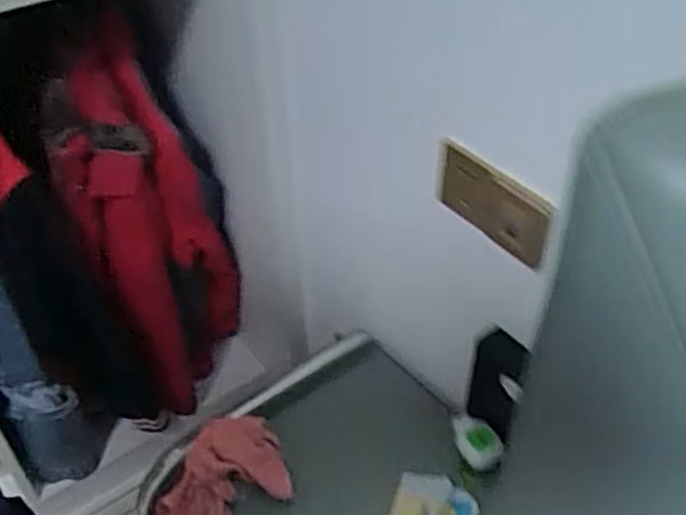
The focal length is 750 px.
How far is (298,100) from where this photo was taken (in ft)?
3.717

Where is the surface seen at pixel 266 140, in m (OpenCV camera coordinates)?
(-0.123, -0.189, 1.240)

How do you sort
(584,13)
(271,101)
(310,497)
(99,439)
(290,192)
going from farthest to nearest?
(99,439) > (290,192) > (271,101) > (310,497) > (584,13)

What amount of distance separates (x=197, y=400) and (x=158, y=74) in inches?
27.05

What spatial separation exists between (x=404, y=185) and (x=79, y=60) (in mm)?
519

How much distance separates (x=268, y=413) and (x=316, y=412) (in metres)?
0.070

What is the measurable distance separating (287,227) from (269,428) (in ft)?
1.398

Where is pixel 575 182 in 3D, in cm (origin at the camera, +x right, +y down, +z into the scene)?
(14.6, -4.7, 46.7)

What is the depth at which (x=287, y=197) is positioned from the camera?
1.317 m

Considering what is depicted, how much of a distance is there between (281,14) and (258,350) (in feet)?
2.622

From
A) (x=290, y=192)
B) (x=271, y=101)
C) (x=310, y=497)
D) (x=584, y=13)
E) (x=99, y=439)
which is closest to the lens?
(x=584, y=13)

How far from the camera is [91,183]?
3.979 ft

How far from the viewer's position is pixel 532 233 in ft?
2.657

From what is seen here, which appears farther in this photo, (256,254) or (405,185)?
(256,254)

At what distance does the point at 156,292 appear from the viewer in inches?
54.15

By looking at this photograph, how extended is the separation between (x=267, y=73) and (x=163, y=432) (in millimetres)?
762

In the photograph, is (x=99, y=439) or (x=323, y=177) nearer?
(x=323, y=177)

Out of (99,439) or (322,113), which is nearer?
(322,113)

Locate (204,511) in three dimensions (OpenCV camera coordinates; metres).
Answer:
(-0.179, 0.331, 0.979)

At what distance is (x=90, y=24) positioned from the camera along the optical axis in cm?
115.8

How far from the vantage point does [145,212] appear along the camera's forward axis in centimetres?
127.7

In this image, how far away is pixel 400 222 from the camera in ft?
4.063

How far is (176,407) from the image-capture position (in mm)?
1510
